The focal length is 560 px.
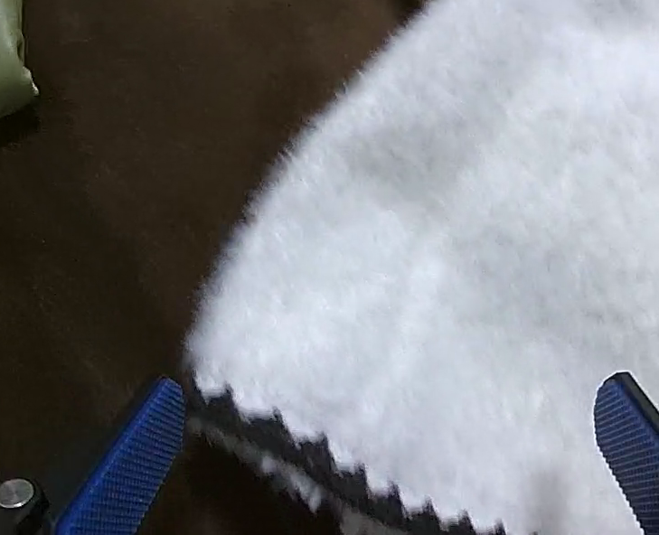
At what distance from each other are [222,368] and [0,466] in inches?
3.00

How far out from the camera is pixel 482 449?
122 mm

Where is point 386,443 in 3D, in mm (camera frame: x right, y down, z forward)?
(12, 40, 121)

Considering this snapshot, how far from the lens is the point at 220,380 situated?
120 mm

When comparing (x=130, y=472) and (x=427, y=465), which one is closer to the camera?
(x=130, y=472)

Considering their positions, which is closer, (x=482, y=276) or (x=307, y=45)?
(x=482, y=276)

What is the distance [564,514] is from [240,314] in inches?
3.64

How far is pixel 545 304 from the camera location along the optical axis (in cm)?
13.2

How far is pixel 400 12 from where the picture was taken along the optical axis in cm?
18.2

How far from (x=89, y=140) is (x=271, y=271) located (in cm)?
8.2

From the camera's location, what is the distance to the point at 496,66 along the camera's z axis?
15.3 centimetres

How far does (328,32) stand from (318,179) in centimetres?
6.6

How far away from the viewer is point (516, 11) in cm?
15.9

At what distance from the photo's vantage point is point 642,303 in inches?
5.09

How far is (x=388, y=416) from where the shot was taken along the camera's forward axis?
0.406 feet

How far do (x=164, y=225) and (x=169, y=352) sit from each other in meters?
0.04

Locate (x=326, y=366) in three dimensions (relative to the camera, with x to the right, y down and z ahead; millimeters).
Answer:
(-1, 23, 125)

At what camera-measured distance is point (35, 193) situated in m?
0.16

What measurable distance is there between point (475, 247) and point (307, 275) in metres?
0.04

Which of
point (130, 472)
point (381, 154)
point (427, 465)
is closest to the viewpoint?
point (130, 472)

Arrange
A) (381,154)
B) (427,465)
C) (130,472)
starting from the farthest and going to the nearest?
(381,154) → (427,465) → (130,472)

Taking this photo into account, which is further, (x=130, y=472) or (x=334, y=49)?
(x=334, y=49)

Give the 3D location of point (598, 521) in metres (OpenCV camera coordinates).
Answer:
(0.065, 0.065, 0.114)
